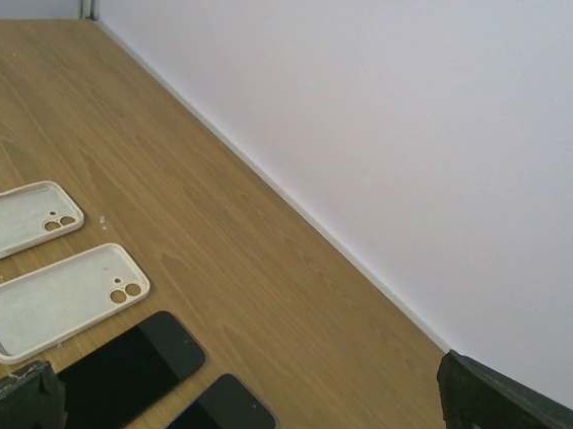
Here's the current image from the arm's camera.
How much farther forward along the approach axis is the dark phone at (x=127, y=374) than the fingertips?
About 19 cm, forward only.
how far sideways is the phone case at (x=25, y=314) from the tool tip
Probably 20 cm to the left.
If we only count the gripper's forward direction, how far is the phone case at (x=25, y=314) from the fingertips?
Looks like 22 cm.
can u tell if the dark phone at (x=127, y=374) is left or right of gripper
Should be left.
